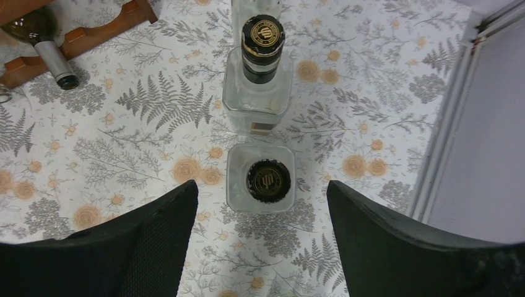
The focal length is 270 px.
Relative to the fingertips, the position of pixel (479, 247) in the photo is lower.
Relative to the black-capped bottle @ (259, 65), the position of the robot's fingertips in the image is lower.
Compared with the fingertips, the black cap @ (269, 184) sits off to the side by 0.003 metres to the right.
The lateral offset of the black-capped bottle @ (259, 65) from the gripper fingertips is 0.003 metres to the left.
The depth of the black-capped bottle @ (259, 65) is 0.186 metres.
